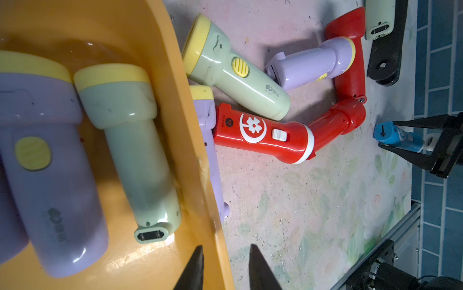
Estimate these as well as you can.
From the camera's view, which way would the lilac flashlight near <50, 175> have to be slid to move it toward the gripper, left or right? Right.
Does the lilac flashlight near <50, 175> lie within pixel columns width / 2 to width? No.
